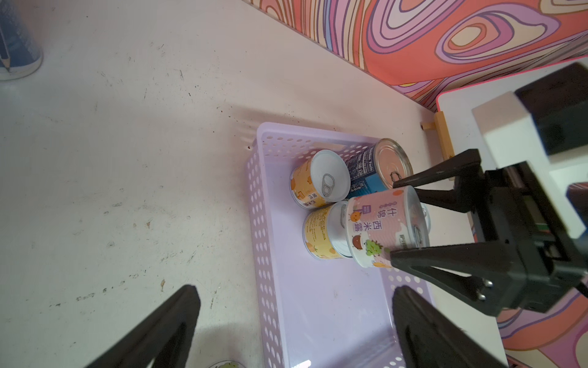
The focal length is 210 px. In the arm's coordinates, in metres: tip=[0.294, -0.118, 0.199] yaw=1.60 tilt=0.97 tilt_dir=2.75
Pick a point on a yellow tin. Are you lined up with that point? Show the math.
Yellow tin: at (318, 236)
Where the gripper would land, going straight down: (216, 281)
Error right in the image ≈ 0.123 m
Error up in the image ≈ 0.051 m
Image right, in the arm's axes = (cos(yaw), sin(yaw)) = (cos(1.60), sin(1.60)) = (-0.029, 1.000)
Image up, in the arm's axes = (-sin(yaw), cos(yaw)) = (-1.000, -0.029)
Move = error right * image right + error up * image up = 0.123 * (-0.029, 1.000) + 0.051 * (-1.000, -0.029) = (-0.055, 0.122) m
Target = tip + move = (0.294, -0.118) + (-0.055, 0.122) = (0.239, 0.004) m
Distance to move = sqrt((-0.055)^2 + 0.122^2) = 0.134 m
Lined up (within 0.02 m)? 0.134 >= 0.02, so no
